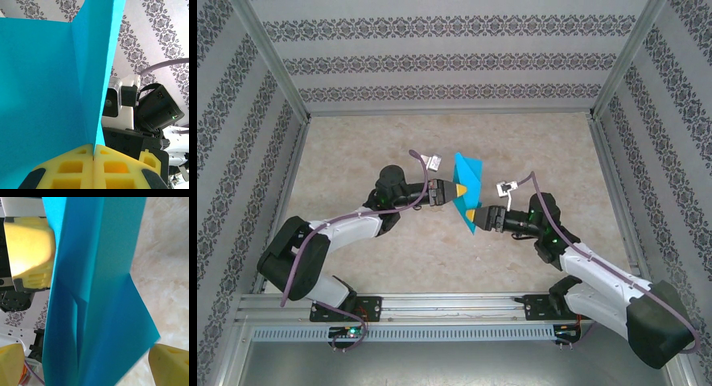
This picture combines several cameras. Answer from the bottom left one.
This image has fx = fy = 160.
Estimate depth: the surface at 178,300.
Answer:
Roughly 279 millimetres
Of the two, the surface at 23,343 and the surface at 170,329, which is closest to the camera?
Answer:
The surface at 170,329
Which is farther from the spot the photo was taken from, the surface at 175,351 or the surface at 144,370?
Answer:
The surface at 144,370
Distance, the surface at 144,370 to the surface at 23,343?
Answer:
Roughly 307 millimetres
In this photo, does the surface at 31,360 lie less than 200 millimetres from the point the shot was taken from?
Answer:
No
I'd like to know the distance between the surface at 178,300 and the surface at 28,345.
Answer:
Roughly 373 millimetres
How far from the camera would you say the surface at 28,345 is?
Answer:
Roughly 404 millimetres
